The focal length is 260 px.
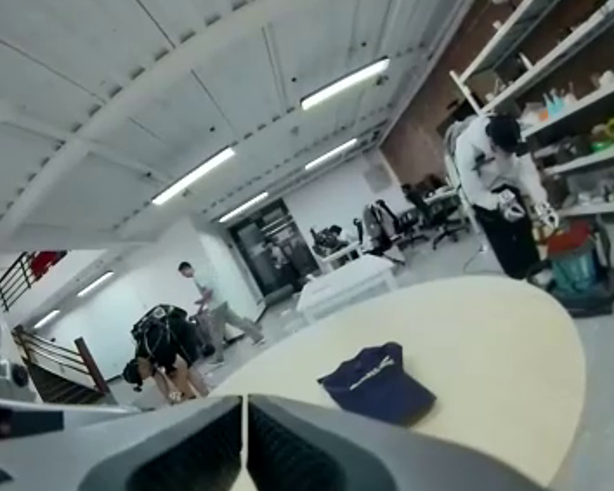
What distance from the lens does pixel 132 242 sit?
12.762ft

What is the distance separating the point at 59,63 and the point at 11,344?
7.767ft

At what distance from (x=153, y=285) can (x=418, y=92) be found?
5875mm

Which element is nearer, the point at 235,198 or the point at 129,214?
the point at 129,214

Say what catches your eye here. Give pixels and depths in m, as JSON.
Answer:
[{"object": "cap", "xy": [377, 384], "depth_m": 0.399}]

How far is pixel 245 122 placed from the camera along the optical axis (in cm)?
330.6

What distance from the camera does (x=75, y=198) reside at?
2.342 m

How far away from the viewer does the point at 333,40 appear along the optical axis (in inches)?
104.34

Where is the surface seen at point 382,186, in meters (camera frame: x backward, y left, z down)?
(-5.269, -1.512, -1.166)

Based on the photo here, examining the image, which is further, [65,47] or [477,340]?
[65,47]

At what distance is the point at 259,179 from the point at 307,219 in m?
1.203

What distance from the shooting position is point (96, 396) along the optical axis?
3380mm

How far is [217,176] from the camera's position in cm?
414.0

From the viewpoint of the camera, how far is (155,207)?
388.5 cm

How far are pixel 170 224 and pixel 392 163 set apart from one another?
4.744m

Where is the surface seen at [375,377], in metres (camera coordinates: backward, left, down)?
(-0.409, -0.120, 0.213)

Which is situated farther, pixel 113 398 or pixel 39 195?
pixel 113 398

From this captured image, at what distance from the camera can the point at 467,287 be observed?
0.713m
